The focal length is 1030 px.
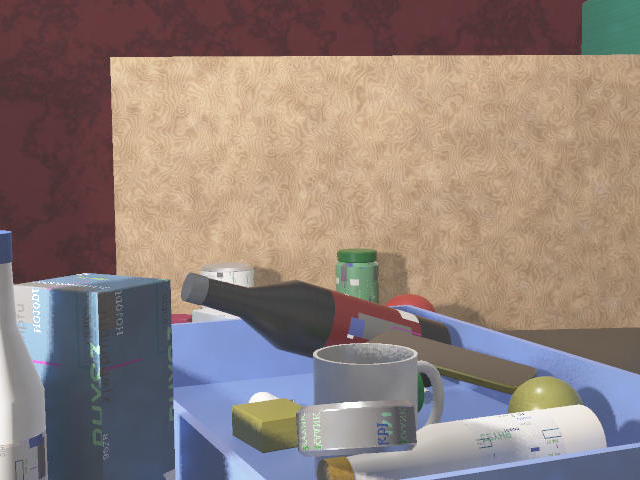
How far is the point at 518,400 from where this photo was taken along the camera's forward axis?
89.8 cm

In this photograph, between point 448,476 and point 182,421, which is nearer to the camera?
point 448,476

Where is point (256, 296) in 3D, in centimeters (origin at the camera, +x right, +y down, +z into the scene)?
(-6.5, 5.8, 105.5)

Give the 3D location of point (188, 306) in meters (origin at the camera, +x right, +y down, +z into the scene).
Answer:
(-0.194, 0.098, 1.527)

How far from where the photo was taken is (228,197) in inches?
59.67

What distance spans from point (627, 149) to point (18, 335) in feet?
3.81

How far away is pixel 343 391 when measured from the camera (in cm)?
81.9

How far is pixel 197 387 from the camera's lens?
1.18 meters

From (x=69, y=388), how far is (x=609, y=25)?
5.730 feet

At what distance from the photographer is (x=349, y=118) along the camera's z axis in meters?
1.52

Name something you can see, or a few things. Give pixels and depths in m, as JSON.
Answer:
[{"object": "phone", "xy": [463, 362], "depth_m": 0.978}, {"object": "box", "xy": [266, 424], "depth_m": 0.924}]

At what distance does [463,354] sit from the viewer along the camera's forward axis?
3.292ft

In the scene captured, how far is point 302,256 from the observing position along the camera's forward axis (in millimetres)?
1531

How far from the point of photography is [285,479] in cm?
85.3

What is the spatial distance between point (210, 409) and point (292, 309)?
0.14 meters

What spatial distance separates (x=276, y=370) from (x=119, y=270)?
39.5 cm

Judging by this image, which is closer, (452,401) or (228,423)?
(228,423)

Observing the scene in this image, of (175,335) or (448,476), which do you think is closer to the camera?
(448,476)
